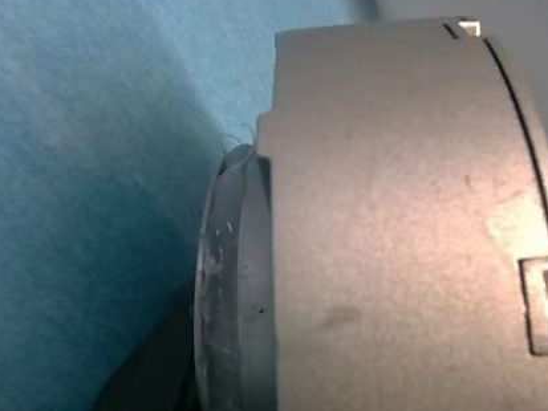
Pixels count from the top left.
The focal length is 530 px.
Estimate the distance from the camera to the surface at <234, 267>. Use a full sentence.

From where the picture was taken, the surface at <234, 267> is about 69 millimetres away.

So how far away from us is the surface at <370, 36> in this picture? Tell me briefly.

The depth of the surface at <370, 36> is 76 millimetres.

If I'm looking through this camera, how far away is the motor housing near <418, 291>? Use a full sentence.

Seen from the camera, the motor housing near <418, 291> lies at a depth of 58 millimetres.

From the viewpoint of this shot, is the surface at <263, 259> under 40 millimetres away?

No.

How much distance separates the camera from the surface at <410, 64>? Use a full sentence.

The camera is separated from the surface at <410, 64> by 69 millimetres.

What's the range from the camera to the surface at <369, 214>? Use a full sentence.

Relative to the camera, the surface at <369, 214> sits at a depth of 60 millimetres.

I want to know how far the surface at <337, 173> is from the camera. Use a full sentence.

The photo places the surface at <337, 173> at a depth of 62 millimetres.

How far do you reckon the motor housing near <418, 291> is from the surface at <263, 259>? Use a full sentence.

The estimated distance from the surface at <263, 259> to the motor housing near <418, 291> is 20 millimetres.

